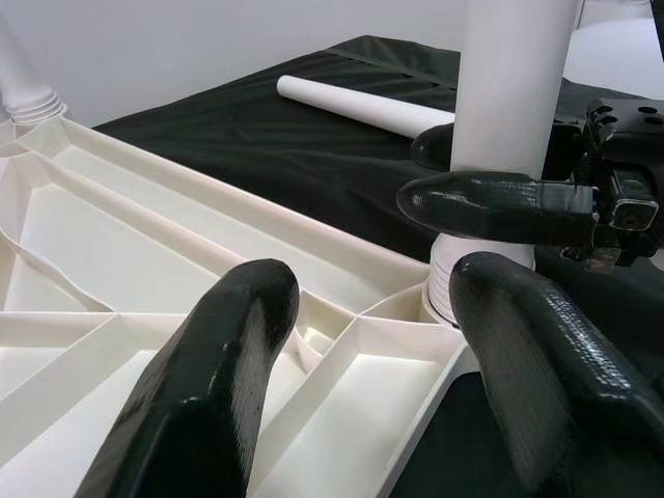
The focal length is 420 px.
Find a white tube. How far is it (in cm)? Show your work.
Pixel: (397, 116)
Opposite edges: (361, 121), (367, 93)
Size in pixels = √((367 - 361)² + (121 - 93)²) = 29 px
Actual size ≈ 2.9 cm
Distance = focal length · actual size / size in pixels = 420 · 2.9 / 29 = 42.0 cm
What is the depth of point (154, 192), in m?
0.326
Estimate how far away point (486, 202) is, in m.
0.150
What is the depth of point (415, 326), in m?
0.197
